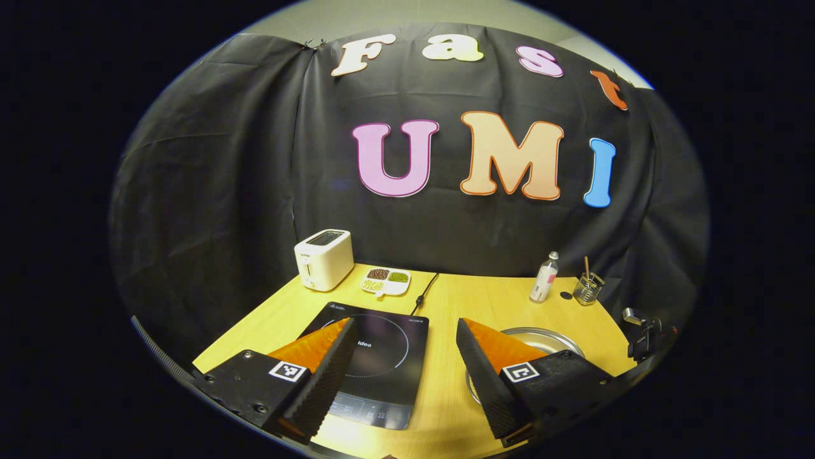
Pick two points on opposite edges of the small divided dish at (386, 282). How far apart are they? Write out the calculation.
True size ≈ 15.9 cm
Edges: (362, 281), (409, 283)
Size in pixels = √((409 − 362)² + (283 − 281)²) = 47 px
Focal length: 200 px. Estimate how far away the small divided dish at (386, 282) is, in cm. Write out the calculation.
Distance = focal length × true size / size in pixels = 200 × 15.9 / 47 = 67.7 cm
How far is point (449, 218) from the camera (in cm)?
65.4
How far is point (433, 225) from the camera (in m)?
0.67
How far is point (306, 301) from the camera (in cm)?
52.2
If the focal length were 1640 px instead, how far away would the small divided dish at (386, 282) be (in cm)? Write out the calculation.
Distance = focal length × true size / size in pixels = 1640 × 15.9 / 47 = 554.8 cm
